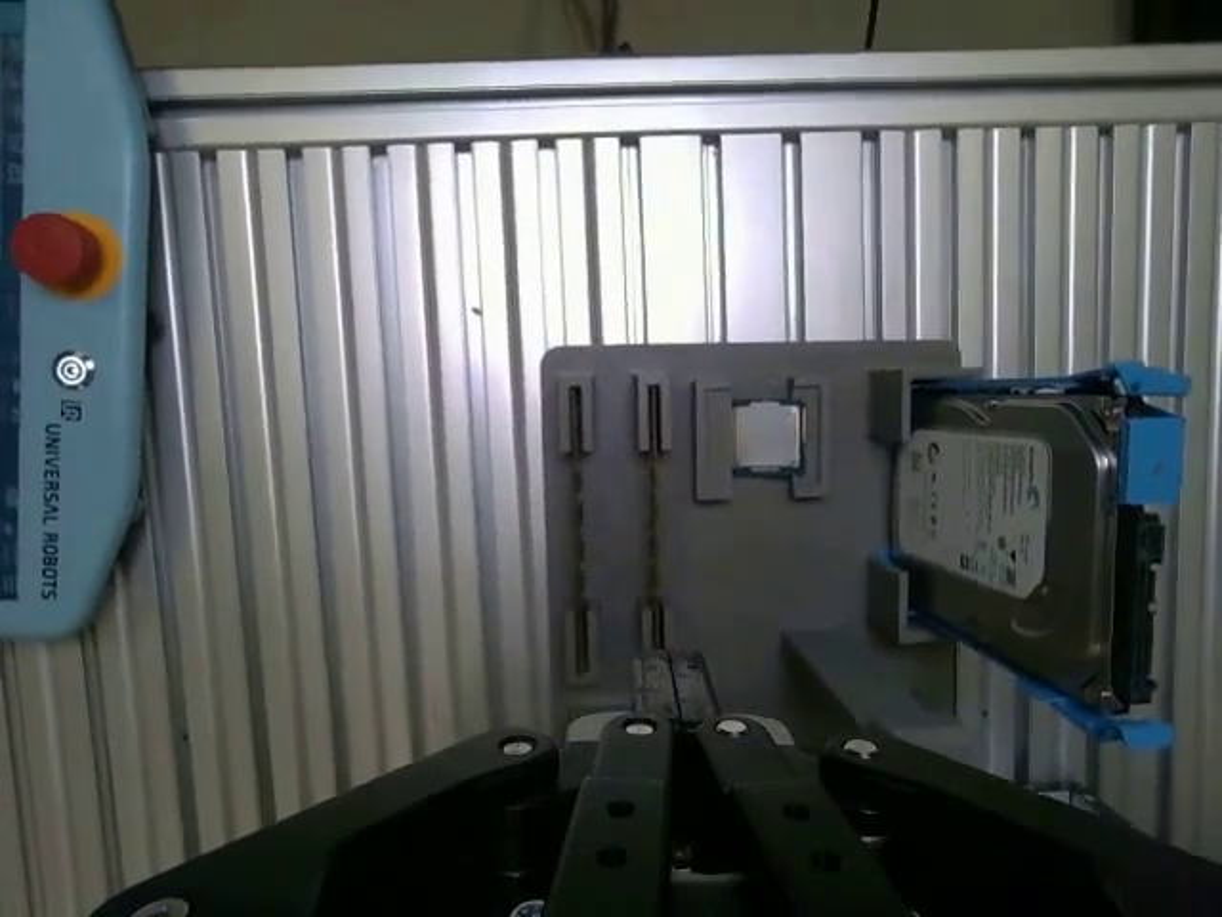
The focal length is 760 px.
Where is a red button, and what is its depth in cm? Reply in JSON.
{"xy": [58, 253], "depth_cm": 30.5}
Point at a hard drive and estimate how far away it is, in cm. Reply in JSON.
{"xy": [1024, 545], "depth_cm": 26.9}
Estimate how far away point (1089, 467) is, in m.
0.235
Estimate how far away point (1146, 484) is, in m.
0.224
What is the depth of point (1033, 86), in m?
0.367
